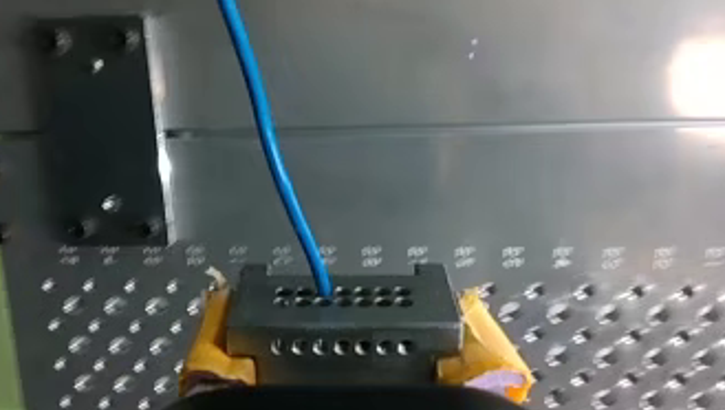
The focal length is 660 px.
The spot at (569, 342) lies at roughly 291 mm from the camera.
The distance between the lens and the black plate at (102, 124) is 281 mm.
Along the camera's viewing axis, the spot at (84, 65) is 275 mm out.
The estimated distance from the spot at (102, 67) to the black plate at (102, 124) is 24 mm.
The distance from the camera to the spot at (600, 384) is 294 mm.
